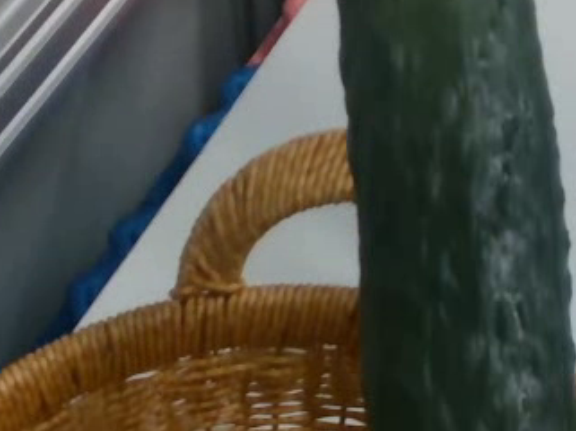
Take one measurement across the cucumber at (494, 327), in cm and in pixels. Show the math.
Real size ≈ 2.7 cm
Endpoints: (364, 337), (569, 322)
Size in pixels = √((569 - 364)² + (337 - 322)²) = 206 px
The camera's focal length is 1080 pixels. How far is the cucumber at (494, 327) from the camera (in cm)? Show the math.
Depth = focal length × real size / size in pixels = 1080 × 2.7 / 206 = 14.2 cm
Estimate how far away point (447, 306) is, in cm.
13.5
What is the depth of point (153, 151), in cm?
84.6
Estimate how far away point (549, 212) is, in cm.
14.0
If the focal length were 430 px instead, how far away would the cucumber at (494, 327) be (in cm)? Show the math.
Depth = focal length × real size / size in pixels = 430 × 2.7 / 206 = 5.6 cm
